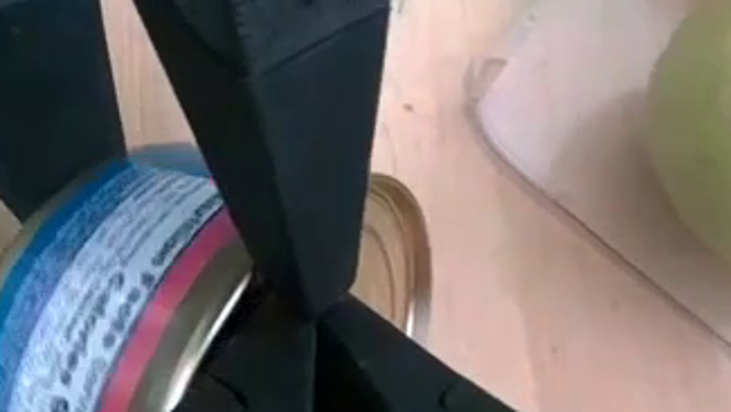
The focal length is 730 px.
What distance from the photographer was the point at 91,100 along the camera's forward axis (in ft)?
0.40

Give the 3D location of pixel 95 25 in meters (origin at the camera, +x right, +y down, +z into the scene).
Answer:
(-0.048, -0.032, 0.123)

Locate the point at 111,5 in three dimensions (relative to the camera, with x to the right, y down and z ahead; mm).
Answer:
(-77, -61, 208)

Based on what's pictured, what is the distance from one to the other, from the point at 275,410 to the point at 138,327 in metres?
0.04

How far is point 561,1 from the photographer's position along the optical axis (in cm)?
23.4

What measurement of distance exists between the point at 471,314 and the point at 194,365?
0.12 metres

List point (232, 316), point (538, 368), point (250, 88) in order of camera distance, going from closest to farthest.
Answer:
point (250, 88) → point (232, 316) → point (538, 368)

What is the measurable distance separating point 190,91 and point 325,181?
19mm

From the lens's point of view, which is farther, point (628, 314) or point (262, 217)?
point (628, 314)

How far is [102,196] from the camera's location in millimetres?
105

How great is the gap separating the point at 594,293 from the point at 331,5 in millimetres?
149

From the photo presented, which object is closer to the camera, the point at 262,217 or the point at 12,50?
the point at 262,217

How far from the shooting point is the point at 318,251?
89mm

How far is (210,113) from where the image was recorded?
7.9 cm

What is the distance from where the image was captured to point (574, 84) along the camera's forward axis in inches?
8.83

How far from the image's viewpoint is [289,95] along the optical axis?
77mm

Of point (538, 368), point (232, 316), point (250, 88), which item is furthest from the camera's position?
point (538, 368)

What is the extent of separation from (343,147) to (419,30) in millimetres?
146

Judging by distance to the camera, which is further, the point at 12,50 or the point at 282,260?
the point at 12,50

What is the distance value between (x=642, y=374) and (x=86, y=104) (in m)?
0.15

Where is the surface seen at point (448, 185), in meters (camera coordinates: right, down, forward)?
(0.021, -0.006, 0.206)

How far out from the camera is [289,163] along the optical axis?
3.17 inches

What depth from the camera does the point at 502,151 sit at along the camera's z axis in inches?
8.36
